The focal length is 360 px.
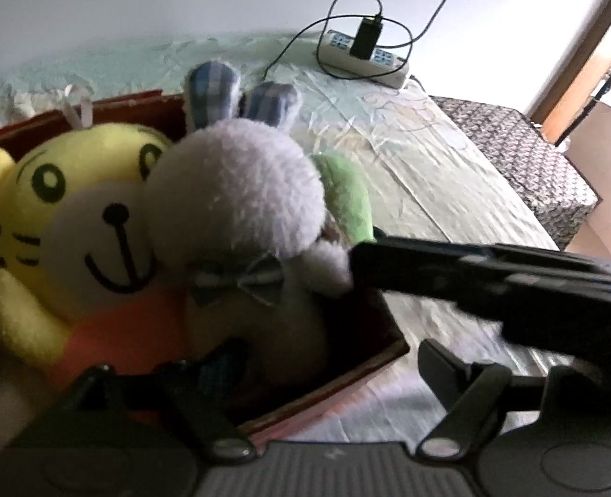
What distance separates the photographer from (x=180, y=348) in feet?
0.504

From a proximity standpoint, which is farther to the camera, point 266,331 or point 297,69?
point 297,69

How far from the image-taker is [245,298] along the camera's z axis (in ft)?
0.457

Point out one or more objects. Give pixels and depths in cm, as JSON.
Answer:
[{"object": "yellow tiger", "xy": [72, 207], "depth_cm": 12.6}, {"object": "white rabbit", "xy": [249, 207], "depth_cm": 12.2}]

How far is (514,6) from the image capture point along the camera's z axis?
68.6 cm

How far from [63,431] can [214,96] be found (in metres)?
0.160

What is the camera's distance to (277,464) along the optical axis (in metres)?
0.055

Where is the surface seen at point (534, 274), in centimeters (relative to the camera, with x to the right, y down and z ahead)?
(6.4, 0.7, 8.6)

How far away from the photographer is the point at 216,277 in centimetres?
13.4

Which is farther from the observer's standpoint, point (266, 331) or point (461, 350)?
point (461, 350)

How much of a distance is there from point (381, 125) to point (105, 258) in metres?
0.429

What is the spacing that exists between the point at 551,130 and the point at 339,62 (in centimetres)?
122.6

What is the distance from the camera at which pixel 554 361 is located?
30.2 cm

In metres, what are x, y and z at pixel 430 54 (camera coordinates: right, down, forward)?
(0.306, -0.495, 0.769)

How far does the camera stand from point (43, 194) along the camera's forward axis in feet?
0.393

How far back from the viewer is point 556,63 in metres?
0.940

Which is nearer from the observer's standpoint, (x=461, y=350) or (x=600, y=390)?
(x=600, y=390)

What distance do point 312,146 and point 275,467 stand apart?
386 millimetres
